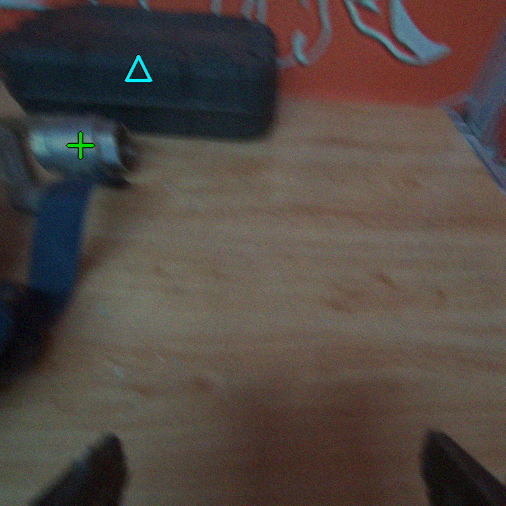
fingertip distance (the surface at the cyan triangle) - 29.6 cm
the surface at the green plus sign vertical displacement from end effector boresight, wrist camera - 6.0 cm up
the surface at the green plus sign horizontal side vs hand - left
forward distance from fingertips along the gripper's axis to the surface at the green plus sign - 19.3 cm
